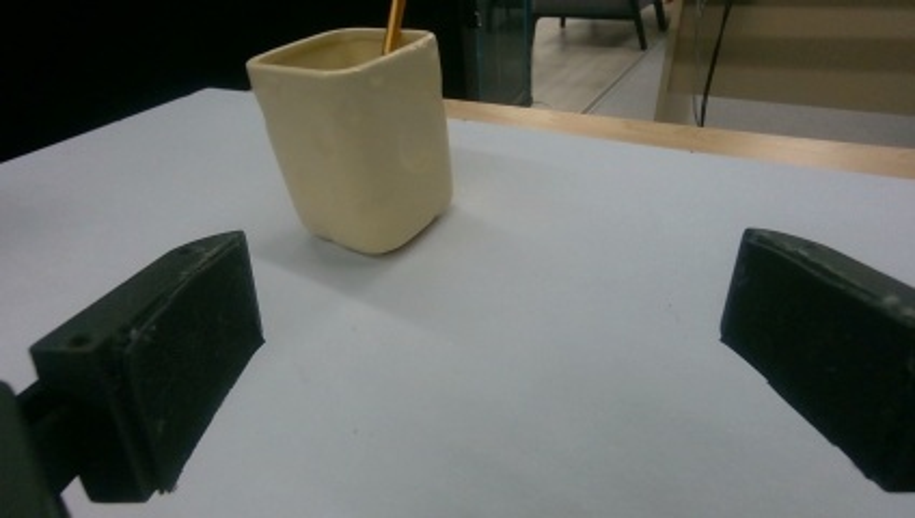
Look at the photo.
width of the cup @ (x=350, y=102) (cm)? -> about 10.1 centimetres
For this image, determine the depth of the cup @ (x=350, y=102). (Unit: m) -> about 0.222 metres
